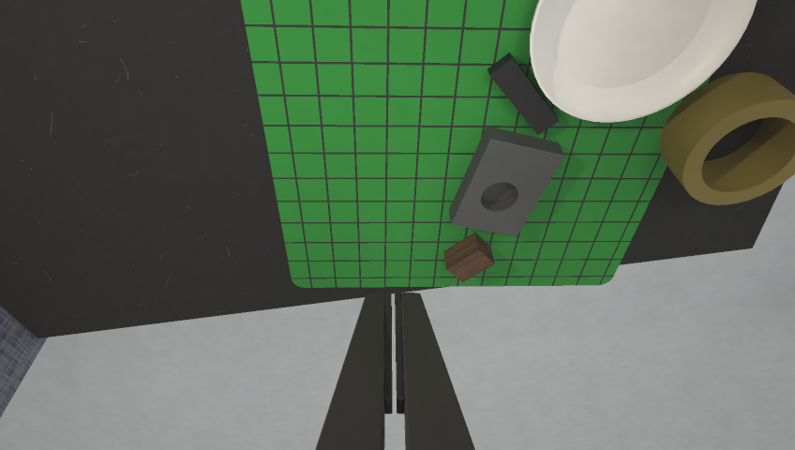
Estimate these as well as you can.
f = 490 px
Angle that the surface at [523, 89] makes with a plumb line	90 deg
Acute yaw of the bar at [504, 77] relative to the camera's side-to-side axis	49 deg
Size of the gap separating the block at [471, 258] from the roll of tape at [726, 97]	190 mm
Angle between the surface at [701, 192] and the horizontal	0 deg
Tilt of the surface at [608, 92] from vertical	64 deg
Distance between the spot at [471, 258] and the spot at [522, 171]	116 mm
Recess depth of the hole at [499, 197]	16 mm
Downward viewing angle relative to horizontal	48 deg
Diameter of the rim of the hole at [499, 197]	36 mm
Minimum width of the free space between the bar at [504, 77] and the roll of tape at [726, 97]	103 mm
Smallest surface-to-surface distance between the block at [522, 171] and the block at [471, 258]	23 mm
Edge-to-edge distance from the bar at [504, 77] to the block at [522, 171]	8 mm
